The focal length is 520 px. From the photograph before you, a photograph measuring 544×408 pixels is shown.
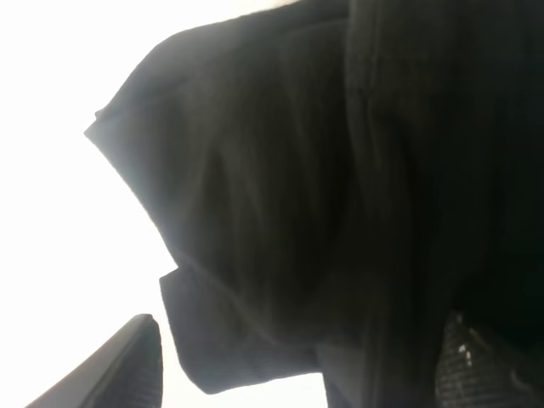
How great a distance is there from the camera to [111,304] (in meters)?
0.224

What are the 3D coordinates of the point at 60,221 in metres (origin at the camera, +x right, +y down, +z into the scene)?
(-0.085, 0.008, 0.211)

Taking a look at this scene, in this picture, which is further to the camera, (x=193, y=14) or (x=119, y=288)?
(x=119, y=288)

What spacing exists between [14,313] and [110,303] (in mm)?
50

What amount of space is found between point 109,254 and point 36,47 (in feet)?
0.274

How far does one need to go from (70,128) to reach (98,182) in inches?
0.88

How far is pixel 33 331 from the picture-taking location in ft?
0.788

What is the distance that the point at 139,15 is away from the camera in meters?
0.169

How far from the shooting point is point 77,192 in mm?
204

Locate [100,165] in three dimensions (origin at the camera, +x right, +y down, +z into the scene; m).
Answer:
(-0.065, -0.014, 0.197)

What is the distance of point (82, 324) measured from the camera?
232 millimetres

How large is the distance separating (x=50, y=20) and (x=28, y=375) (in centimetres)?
17.0

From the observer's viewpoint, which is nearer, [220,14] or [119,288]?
[220,14]

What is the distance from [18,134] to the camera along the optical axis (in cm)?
19.8

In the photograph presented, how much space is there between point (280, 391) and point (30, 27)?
172mm

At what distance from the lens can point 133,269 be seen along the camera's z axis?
21.4cm

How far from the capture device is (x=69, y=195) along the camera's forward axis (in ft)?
0.674

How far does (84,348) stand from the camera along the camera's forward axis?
0.238 meters

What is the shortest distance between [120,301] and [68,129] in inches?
3.00

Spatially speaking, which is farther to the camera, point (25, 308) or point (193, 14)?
point (25, 308)

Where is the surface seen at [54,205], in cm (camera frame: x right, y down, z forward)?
(-8.7, 0.2, 20.9)
